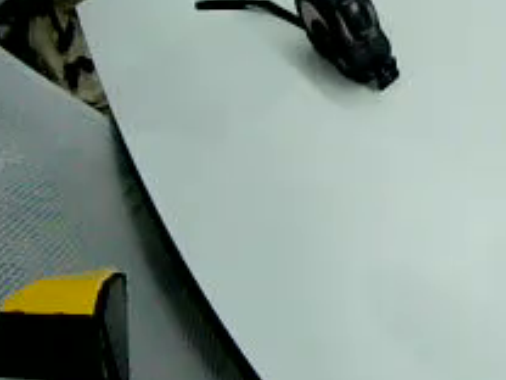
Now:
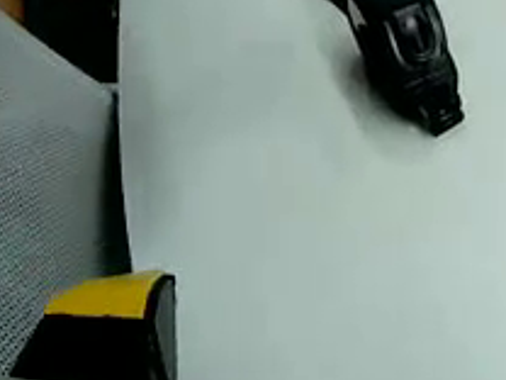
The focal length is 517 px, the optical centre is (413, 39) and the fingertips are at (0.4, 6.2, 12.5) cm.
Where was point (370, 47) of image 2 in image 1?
[323, 34]
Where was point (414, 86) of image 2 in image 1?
[361, 55]
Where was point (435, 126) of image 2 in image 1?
[380, 82]
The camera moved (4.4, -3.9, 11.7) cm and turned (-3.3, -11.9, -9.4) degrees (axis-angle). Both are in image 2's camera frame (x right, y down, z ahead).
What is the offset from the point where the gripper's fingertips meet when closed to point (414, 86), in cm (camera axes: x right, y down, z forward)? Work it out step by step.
In image 1: (361, 55)
Lens distortion: small
Without the rotation = (361, 55) rotated by (3.3, 11.9, 9.4) degrees = (469, 25)
Shift in y = 25 - 86 = -61 px
Pixels from centre = 25 - 39 = -14 px
Depth = (focal length × move down - pixels from centre × move ahead) / shift = (517 × (-3.9) - (-14) × 11.7) / (-61) = (-2016.3 - (-163.8)) / (-61) = -1852.5 / (-61) = 30.4 cm
Right of the camera = (x - centre x) × depth / focal length = (414 - 413) × 30.4 / 517 = 0.1 cm
Down from the camera = (y - centre y) × depth / focal length = (86 - 39) × 30.4 / 517 = 2.8 cm
Offset = (right, down, depth) - fingertips = (0.1, 2.8, 30.4) - (0.4, 6.2, 12.5) = (-0.3, -3.4, 17.9) cm
Between the fingers? no
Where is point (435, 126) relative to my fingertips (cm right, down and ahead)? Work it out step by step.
In image 1: (380, 82)
Lens distortion: small
Without the rotation = (380, 82) rotated by (3.3, 11.9, 9.4) degrees = (483, 55)
Shift in y = 55 - 126 = -71 px
Pixels from centre = 55 - 39 = 16 px
Depth = (focal length × move down - pixels from centre × move ahead) / shift = (517 × (-3.9) - 16 × 11.7) / (-71) = (-2016.3 - 187.2) / (-71) = -2203.5 / (-71) = 31.0 cm
Right of the camera = (x - centre x) × depth / focal length = (435 - 413) × 31.0 / 517 = 1.3 cm
Down from the camera = (y - centre y) × depth / focal length = (126 - 39) × 31.0 / 517 = 5.2 cm
Offset = (right, down, depth) - fingertips = (1.3, 5.2, 31.0) - (0.4, 6.2, 12.5) = (0.9, -1.0, 18.5) cm
Between the fingers? no
